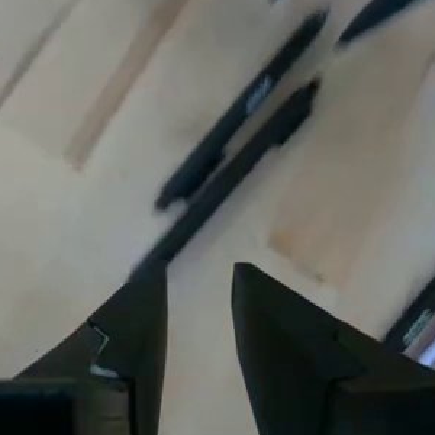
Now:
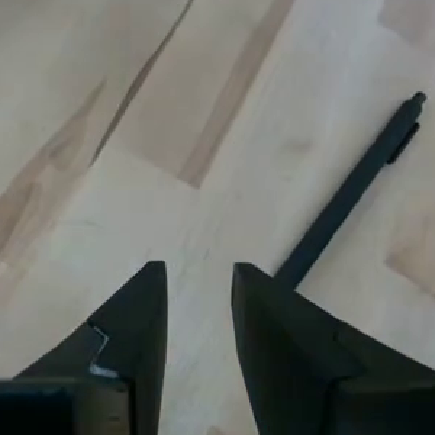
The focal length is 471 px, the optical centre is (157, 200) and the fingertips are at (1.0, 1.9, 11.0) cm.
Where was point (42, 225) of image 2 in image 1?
out of view
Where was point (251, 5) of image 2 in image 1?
out of view
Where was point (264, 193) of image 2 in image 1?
[147, 174]
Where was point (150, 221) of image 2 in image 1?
[30, 198]
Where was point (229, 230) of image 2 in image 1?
[108, 209]
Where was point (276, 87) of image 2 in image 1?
[168, 70]
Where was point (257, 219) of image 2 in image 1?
[137, 199]
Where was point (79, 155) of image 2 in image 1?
out of view
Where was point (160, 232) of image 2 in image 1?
[39, 210]
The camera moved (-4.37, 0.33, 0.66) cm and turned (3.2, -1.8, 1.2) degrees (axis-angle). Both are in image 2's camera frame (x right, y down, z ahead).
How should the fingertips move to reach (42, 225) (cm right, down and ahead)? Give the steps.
Same point in image 1: out of view, so can't triangulate
Estimated depth ~ 17.8 cm
Right of the camera = (x - centre x) * depth / focal length = (42 - 157) * 17.8 / 471 = -4.3 cm
Down from the camera = (y - centre y) * depth / focal length = (225 - 200) * 17.8 / 471 = 0.9 cm
From the fingertips = (right, down, depth) - fingertips = (-4.3, 0.9, 17.8) - (1.0, 1.9, 11.0) = (-5.3, -1.0, 6.8) cm
Between the fingers? no
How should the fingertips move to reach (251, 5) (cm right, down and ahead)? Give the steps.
Same point in image 1: out of view, so can't triangulate
Estimated depth ~ 23.1 cm
Right of the camera = (x - centre x) * depth / focal length = (251 - 157) * 23.1 / 471 = 4.6 cm
Down from the camera = (y - centre y) * depth / focal length = (5 - 200) * 23.1 / 471 = -9.6 cm
From the fingertips = (right, down, depth) - fingertips = (4.6, -9.6, 23.1) - (1.0, 1.9, 11.0) = (3.6, -11.5, 12.1) cm
Between the fingers? no
